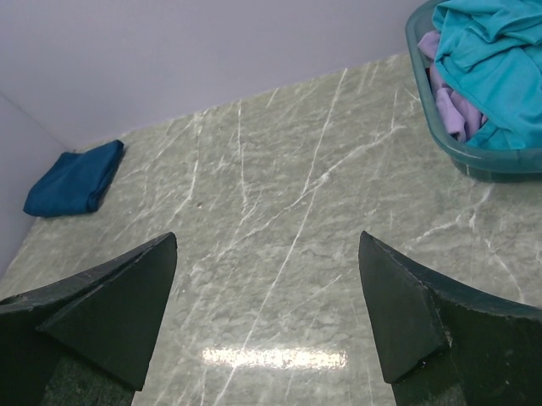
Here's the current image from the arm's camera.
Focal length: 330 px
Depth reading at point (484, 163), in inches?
14.4 in

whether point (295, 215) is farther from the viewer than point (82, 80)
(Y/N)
N

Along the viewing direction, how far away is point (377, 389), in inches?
13.6 in

